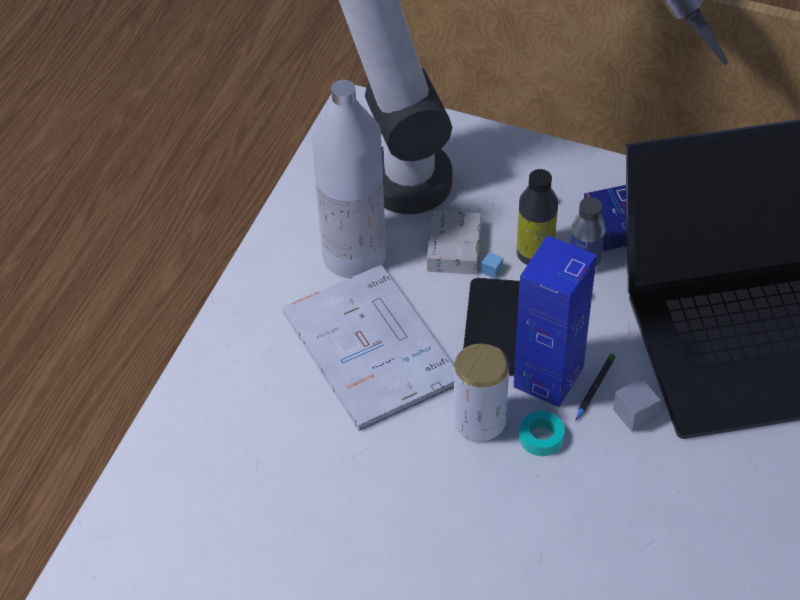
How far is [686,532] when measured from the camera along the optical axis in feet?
6.21

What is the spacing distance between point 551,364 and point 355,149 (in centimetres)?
36.1

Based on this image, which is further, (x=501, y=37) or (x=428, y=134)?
(x=501, y=37)

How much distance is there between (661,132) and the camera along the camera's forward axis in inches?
100.48

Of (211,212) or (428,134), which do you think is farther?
(211,212)

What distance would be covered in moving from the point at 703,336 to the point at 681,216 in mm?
159

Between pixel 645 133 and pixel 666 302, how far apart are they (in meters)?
0.54

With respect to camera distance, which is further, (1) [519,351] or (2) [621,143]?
(2) [621,143]

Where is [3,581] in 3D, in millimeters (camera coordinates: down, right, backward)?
(521, -734, -2928)

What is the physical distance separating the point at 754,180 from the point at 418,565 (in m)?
0.67

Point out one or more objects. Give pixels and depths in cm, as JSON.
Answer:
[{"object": "bottle", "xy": [589, 228], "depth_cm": 207.8}, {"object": "phone", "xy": [493, 315], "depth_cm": 209.6}]

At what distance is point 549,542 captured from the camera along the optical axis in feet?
6.19

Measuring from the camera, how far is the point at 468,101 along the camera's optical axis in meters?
2.67

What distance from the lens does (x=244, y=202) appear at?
3.52 meters

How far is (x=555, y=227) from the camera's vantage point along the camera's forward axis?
2121 mm

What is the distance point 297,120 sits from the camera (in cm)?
368.2

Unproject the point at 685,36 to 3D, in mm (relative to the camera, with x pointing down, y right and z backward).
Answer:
(-398, 431, -2388)

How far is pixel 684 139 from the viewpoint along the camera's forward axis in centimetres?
201.2
